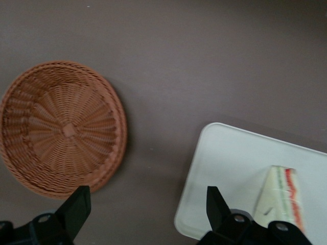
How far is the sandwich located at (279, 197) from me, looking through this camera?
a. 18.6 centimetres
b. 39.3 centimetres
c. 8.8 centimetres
b
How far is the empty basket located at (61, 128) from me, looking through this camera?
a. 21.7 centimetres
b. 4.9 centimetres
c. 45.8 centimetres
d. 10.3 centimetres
c
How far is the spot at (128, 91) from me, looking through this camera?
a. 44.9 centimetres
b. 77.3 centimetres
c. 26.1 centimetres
a
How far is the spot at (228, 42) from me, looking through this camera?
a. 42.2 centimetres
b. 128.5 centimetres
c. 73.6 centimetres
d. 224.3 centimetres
a
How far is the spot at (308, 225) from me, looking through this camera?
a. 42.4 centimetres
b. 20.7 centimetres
a
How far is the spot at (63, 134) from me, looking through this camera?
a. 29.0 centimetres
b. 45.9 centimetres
b
